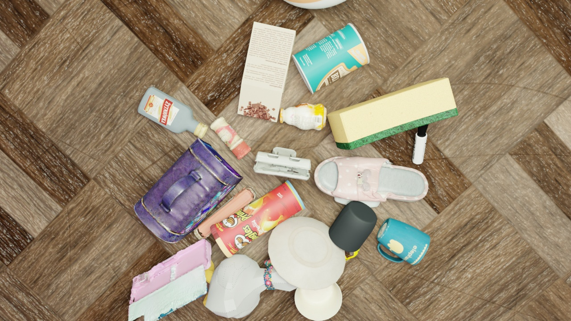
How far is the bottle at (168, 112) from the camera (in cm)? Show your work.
Edge pixels: (142, 97), (205, 133)
Physical size across the line of sight ~ 17.2 cm
Size in pixels = sqrt((205 - 142)**2 + (133 - 97)**2) = 73 px
Focal length ~ 410 px
Depth = focal length * physical size / size in pixels = 410 * 17.2 / 73 = 96.6 cm
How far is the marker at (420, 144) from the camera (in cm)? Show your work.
Edge pixels: (422, 125), (417, 164)
Physical size across the line of sight ~ 9.1 cm
Size in pixels = sqrt((422 - 417)**2 + (164 - 125)**2) = 39 px
Depth = focal length * physical size / size in pixels = 410 * 9.1 / 39 = 95.7 cm
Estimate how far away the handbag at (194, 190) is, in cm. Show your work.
Edge pixels: (222, 157), (151, 232)
Physical size across the line of sight ~ 22.8 cm
Size in pixels = sqrt((222 - 151)**2 + (232 - 157)**2) = 103 px
Depth = focal length * physical size / size in pixels = 410 * 22.8 / 103 = 90.8 cm
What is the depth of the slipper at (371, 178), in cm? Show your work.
Edge pixels: (313, 177), (428, 185)
Physical size across the line of sight ~ 27.0 cm
Size in pixels = sqrt((428 - 313)**2 + (185 - 177)**2) = 115 px
Depth = focal length * physical size / size in pixels = 410 * 27.0 / 115 = 96.3 cm
